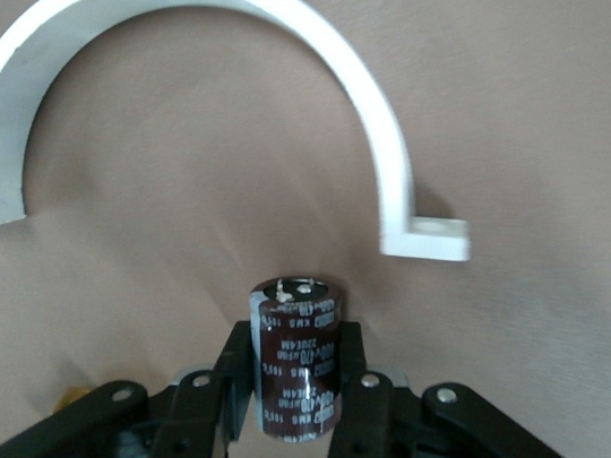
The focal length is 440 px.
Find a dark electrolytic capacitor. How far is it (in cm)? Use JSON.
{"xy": [293, 310], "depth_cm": 13.4}
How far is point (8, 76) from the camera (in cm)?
14.9
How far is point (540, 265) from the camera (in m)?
0.153
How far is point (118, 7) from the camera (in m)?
0.151
